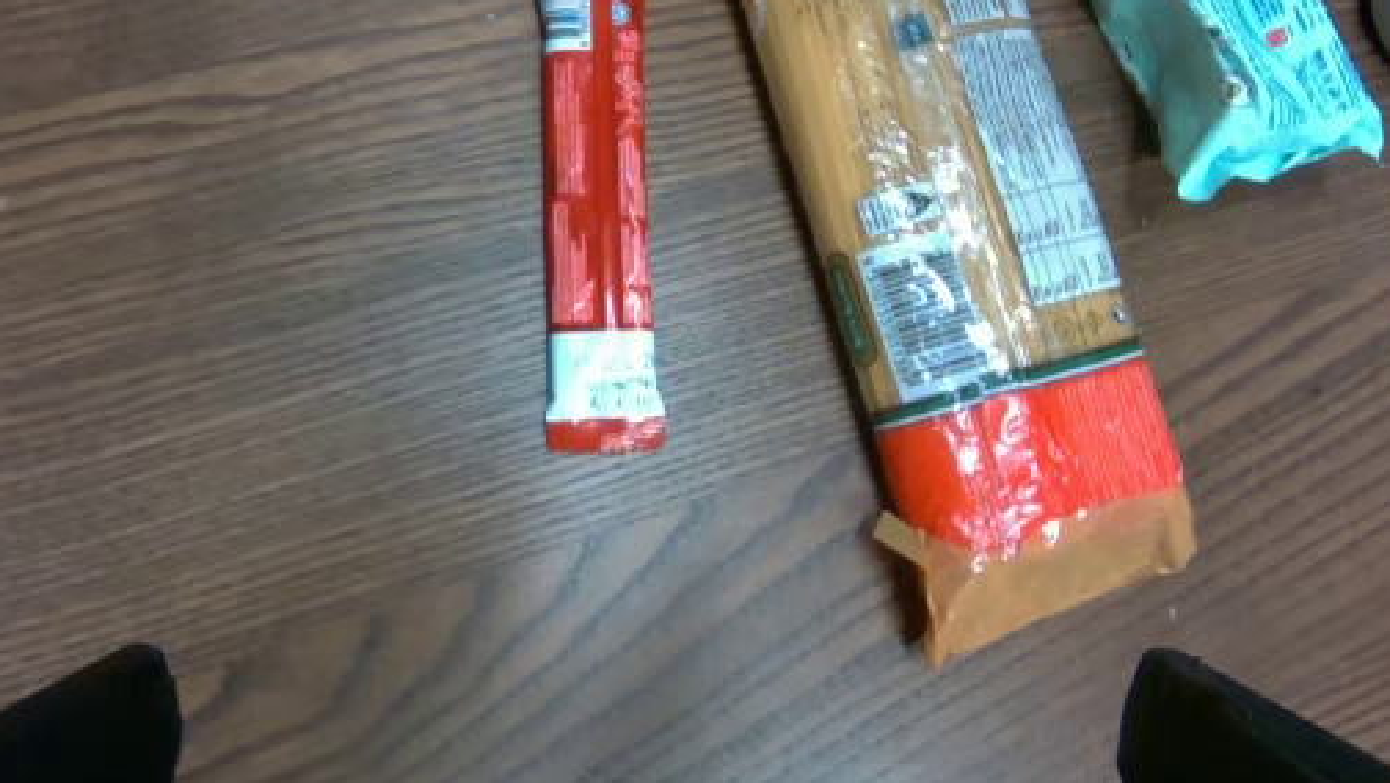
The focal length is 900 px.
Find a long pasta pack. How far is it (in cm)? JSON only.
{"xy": [1030, 459], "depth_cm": 24.5}
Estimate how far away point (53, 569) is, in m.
0.23
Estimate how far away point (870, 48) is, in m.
0.25
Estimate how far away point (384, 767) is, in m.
0.24
